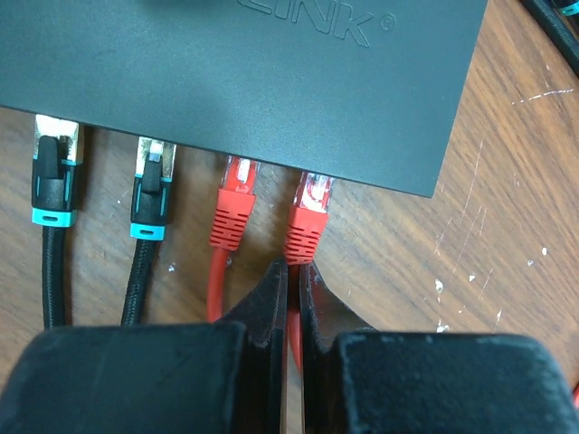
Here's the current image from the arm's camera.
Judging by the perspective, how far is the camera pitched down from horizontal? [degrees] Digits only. 71
